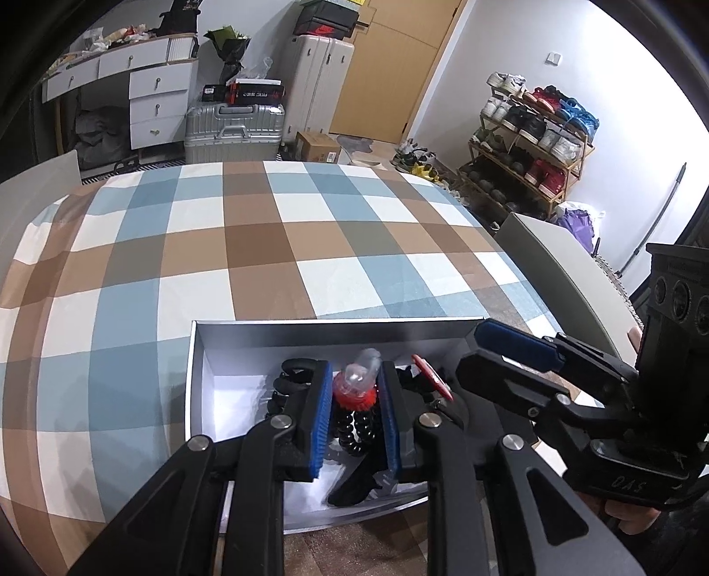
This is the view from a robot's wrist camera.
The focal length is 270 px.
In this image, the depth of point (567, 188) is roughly 40.4 in.
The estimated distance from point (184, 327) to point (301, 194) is 9.0 in.
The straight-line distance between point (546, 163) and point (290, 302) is 57.3 in.
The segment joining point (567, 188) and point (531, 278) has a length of 46.6 in.
